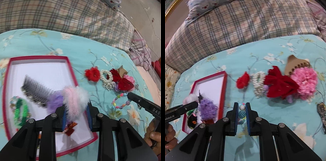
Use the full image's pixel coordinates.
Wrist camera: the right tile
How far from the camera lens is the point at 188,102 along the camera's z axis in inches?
6.16

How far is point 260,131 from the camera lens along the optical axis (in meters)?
0.060

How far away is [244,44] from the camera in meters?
0.401

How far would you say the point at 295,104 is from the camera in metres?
0.150

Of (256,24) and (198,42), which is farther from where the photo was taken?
(198,42)

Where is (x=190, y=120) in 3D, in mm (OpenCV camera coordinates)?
(-225, 160, 218)

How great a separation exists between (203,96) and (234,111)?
0.957 feet

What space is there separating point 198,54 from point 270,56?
1.548 ft

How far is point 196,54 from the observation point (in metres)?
0.444

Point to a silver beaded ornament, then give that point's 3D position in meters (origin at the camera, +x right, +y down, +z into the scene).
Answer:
(259, 91), at (0.037, 0.030, 0.208)

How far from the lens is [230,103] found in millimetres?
246

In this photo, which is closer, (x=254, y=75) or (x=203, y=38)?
(x=254, y=75)

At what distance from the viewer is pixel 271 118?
0.512 ft

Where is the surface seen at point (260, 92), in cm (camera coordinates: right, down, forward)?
(4.2, 3.3, 20.3)

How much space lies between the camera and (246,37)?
39.5 centimetres

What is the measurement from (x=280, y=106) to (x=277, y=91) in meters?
0.041

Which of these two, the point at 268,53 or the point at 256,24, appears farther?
the point at 256,24

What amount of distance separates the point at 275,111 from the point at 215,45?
1.503 feet

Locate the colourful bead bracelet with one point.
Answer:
(242,113)
